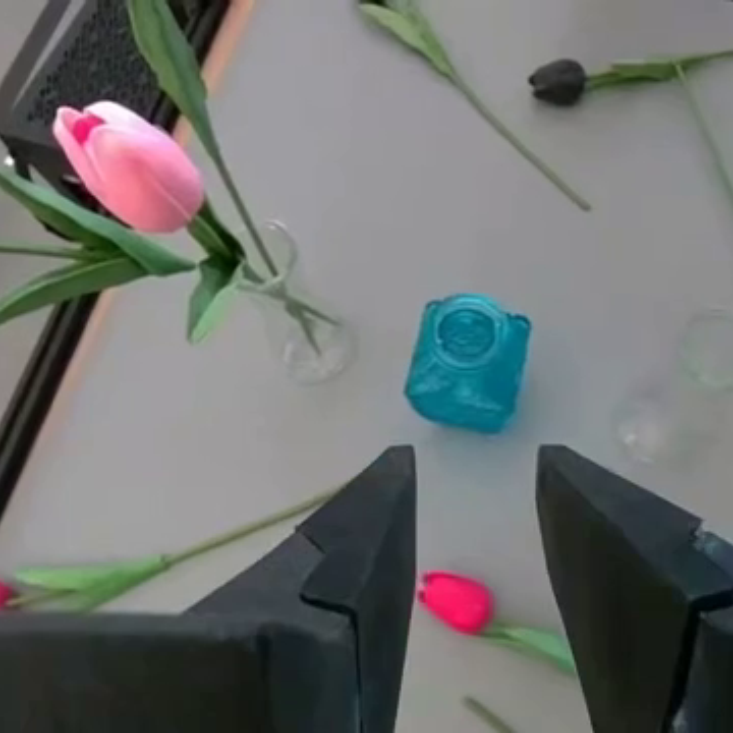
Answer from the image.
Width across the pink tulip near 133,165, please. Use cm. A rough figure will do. 3 centimetres
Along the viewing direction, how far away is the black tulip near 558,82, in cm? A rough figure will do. 54 centimetres
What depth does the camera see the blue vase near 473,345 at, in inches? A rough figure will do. 14 inches
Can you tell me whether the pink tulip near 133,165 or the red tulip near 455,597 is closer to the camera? the pink tulip
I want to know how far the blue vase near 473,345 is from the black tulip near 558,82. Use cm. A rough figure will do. 30 centimetres
